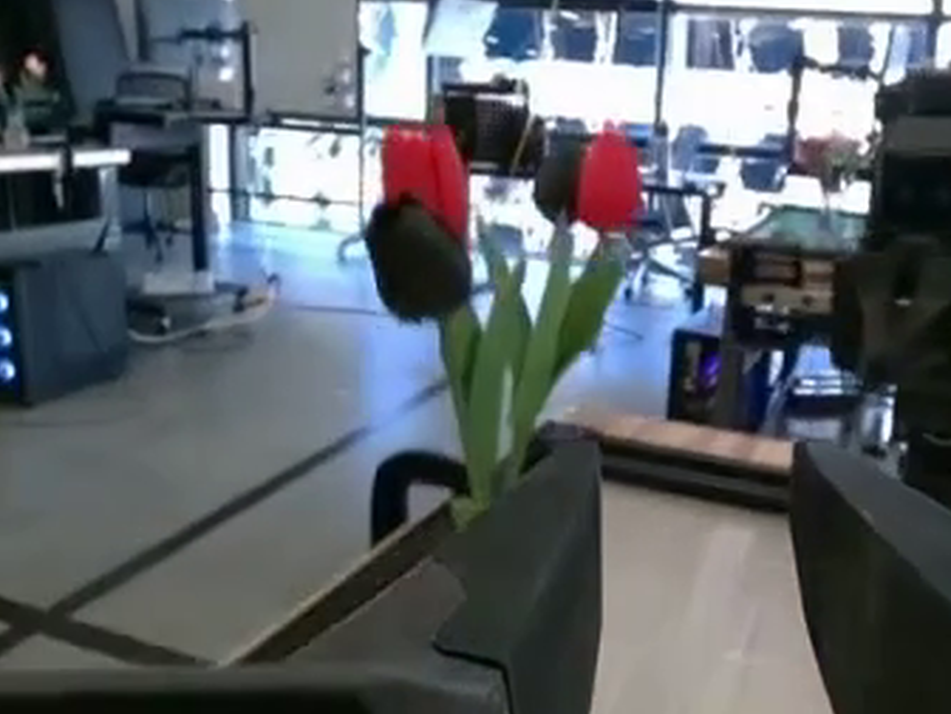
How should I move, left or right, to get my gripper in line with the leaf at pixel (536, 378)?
left
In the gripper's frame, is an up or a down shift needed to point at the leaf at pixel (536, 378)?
It's down.
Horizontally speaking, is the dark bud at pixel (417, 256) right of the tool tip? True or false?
false
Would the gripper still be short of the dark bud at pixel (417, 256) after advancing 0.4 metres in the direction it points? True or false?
false
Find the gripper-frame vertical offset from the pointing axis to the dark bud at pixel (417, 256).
You'd move 0.027 metres down.
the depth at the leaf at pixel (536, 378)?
0.436 metres from the camera.
